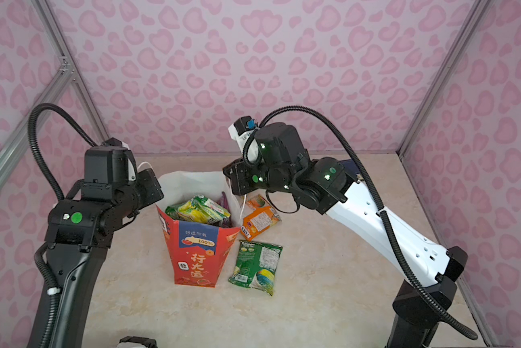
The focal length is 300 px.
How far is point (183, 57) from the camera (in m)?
0.96
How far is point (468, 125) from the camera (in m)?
0.93
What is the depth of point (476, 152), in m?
0.90
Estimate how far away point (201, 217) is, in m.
0.77
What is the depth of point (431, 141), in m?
1.10
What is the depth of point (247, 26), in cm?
89.7
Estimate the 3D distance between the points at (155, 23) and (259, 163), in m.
0.60
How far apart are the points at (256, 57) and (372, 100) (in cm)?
45.6
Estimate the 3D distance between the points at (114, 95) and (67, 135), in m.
0.21
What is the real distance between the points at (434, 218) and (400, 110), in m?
0.41
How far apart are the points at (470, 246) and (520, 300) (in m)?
0.19
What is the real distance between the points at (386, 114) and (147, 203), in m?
0.96
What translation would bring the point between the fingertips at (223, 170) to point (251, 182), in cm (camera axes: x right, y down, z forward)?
6.0, 2.6, -9.5
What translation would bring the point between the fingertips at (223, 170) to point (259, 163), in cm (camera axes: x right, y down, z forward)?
7.5, -1.0, -11.0
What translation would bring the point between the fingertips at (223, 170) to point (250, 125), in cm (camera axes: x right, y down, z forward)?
5.7, -8.2, -10.5
